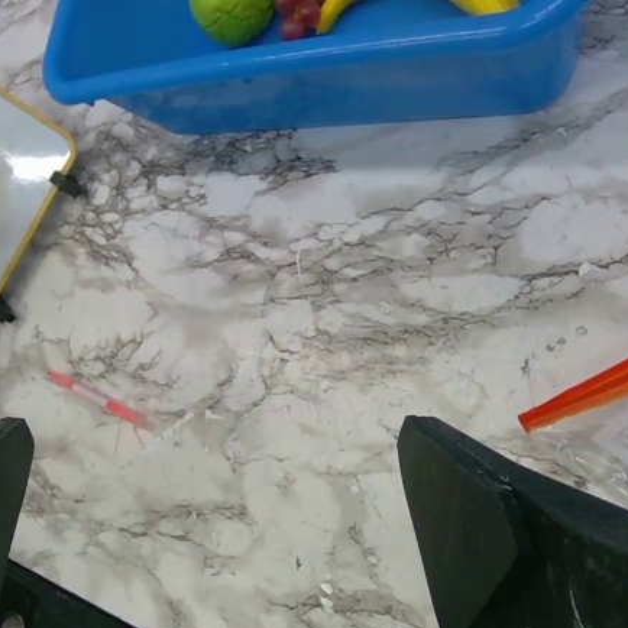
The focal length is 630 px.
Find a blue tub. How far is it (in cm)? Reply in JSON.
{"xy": [211, 83], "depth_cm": 39.8}
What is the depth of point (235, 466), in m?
0.47
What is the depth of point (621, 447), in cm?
33.5
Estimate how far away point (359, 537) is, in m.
0.41
